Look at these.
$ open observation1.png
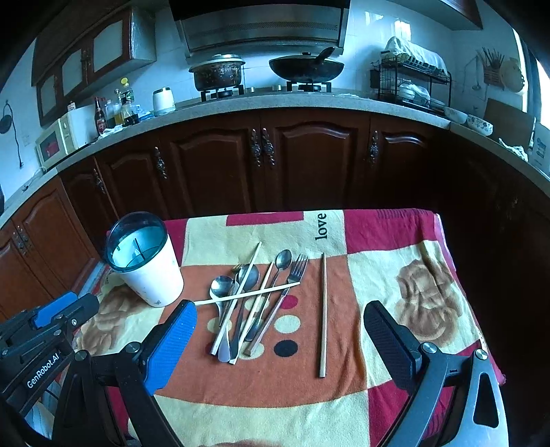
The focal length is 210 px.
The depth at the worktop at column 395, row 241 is 409 mm.
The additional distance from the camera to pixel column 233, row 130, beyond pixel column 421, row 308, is 368 mm.
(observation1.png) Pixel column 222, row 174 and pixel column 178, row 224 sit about 408 mm from each other.
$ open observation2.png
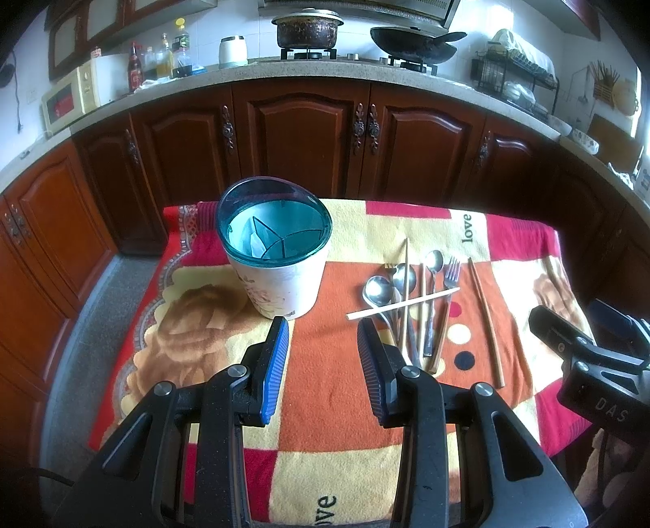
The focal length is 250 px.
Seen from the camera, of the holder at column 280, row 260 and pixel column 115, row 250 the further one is pixel column 115, row 250.
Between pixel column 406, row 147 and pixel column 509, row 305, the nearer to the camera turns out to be pixel column 509, row 305.
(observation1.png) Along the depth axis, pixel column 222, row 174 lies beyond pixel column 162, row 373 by 709 mm.
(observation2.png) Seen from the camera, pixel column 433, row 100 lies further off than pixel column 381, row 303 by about 244 mm.
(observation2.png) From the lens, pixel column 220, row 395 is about 66 mm away.
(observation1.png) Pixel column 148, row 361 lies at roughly 62 mm from the camera.
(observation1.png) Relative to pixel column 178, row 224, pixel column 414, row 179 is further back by 318 mm.
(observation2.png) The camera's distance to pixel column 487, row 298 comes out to 341 mm.
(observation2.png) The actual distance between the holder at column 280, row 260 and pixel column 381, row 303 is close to 163 mm.
